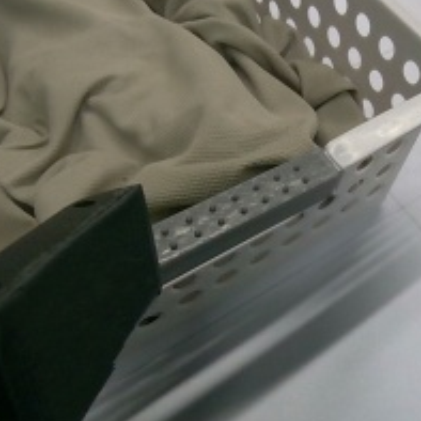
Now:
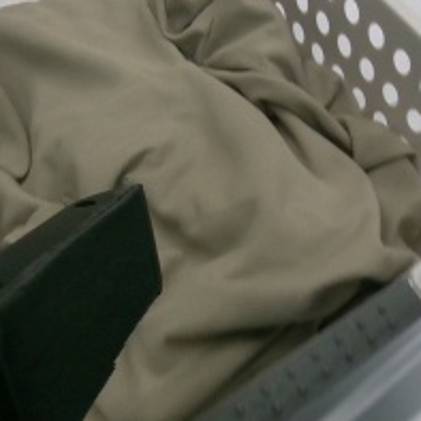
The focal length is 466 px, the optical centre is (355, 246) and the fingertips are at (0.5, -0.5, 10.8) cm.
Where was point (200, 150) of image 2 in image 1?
[160, 80]
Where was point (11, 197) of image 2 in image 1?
out of view
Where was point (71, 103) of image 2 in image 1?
[45, 44]
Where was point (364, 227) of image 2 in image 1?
[297, 127]
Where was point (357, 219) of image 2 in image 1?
[293, 124]
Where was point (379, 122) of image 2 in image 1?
[326, 65]
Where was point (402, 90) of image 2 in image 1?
[342, 30]
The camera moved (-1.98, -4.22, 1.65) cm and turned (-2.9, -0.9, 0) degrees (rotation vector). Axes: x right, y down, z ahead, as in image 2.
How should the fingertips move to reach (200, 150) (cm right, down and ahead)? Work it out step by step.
Match in image 1: (160, 80)
Lens distortion: small
Corrected for the turn = (160, 80) rotated by (2.9, 0.9, 0) degrees = (165, 54)
Parallax in y = 54 − 150 = -96 px
Pixels from centre = 54 − 246 = -192 px
Depth = (focal length × move down − pixels from centre × move ahead) / parallax = (466 × (-4.22) − (-192) × 1.65) / (-96) = (-1966.52 − (-316.8)) / (-96) = -1649.72 / (-96) = 17.2 cm
Right of the camera = (x − centre x) × depth / focal length = (200 − 355) × 17.2 / 466 = -5.7 cm
Down from the camera = (y − centre y) × depth / focal length = (150 − 246) × 17.2 / 466 = -3.5 cm
From the fingertips = (right, down, depth) − fingertips = (-5.7, -3.5, 17.2) − (0.5, -0.5, 10.8) = (-6.2, -3.0, 6.4) cm
Between the fingers? no
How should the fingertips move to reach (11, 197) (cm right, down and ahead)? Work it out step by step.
Match in image 1: out of view, so can't triangulate
Depth by eye ≈ 17.1 cm
Right of the camera ≈ -12.8 cm
Down from the camera ≈ -1.8 cm
From the fingertips = (right, down, depth) − fingertips = (-12.8, -1.8, 17.1) − (0.5, -0.5, 10.8) = (-13.3, -1.3, 6.3) cm
Between the fingers? no
